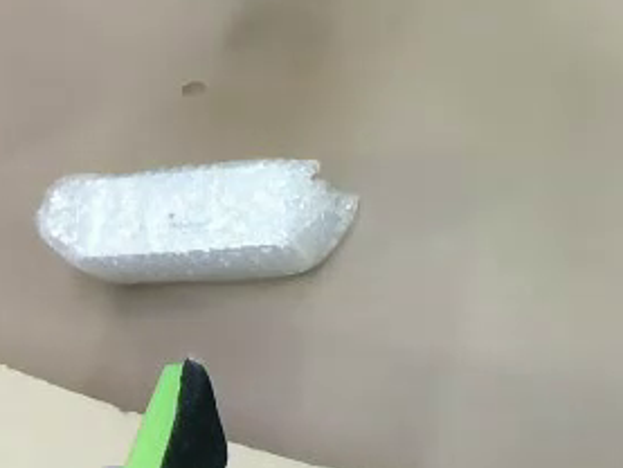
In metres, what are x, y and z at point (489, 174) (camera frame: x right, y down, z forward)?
(0.112, -0.037, 0.506)

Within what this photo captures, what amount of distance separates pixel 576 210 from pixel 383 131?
0.443 ft

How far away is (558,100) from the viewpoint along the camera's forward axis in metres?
0.507

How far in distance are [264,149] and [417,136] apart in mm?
102

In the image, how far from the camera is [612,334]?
0.470m

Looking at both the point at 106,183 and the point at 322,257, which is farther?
the point at 322,257

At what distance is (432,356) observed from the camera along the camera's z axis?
1.607ft

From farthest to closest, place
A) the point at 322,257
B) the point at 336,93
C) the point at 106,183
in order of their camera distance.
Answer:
the point at 336,93 → the point at 322,257 → the point at 106,183

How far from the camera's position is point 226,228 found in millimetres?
450

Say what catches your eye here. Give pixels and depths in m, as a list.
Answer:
- wrapped clock (199, 226): 0.454 m

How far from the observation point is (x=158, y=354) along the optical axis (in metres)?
0.525

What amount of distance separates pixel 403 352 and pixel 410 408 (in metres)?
0.035

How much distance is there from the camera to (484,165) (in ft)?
1.666

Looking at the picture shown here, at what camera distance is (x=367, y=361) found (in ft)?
1.631

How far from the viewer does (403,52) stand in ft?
1.754

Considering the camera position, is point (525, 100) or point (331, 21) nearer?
point (525, 100)

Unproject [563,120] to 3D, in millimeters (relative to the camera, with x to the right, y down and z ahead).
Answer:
(162, -72, 503)

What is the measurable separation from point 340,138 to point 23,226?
237 mm
